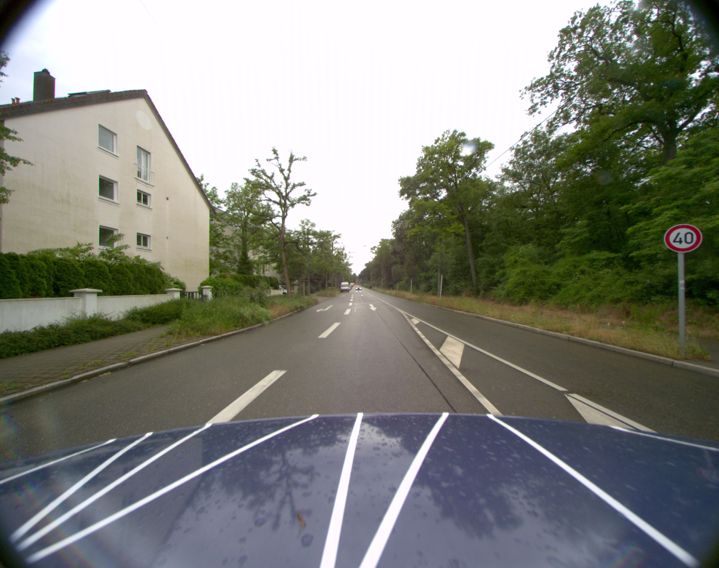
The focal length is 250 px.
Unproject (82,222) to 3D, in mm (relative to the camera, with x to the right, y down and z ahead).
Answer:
(-13810, -3182, 12515)

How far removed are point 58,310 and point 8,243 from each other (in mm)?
6550

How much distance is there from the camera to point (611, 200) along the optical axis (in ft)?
58.9

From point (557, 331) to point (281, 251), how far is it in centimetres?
1632

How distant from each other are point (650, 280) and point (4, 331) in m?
20.9

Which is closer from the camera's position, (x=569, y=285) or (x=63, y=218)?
(x=63, y=218)

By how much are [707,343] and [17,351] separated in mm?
18354

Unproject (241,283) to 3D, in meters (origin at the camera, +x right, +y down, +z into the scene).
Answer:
(-9.18, -0.24, 19.45)

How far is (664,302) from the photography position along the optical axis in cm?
1065

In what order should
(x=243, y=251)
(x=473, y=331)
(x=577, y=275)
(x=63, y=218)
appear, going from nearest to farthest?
1. (x=473, y=331)
2. (x=63, y=218)
3. (x=577, y=275)
4. (x=243, y=251)

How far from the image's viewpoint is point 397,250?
64.3m

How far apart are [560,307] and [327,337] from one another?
581 inches

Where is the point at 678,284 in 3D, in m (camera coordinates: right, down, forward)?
(11.95, -0.10, 9.50)

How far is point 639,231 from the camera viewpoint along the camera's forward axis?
34.7ft

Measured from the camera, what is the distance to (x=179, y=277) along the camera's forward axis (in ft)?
60.3

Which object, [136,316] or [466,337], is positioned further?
[136,316]

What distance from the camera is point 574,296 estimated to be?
14417 mm

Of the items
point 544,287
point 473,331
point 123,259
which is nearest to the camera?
point 473,331

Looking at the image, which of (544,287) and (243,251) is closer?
(544,287)

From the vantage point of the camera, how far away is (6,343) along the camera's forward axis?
5825 millimetres

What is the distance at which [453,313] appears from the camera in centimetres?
1532

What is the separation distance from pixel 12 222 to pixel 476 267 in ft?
112

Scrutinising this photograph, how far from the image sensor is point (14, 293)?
21.2 ft
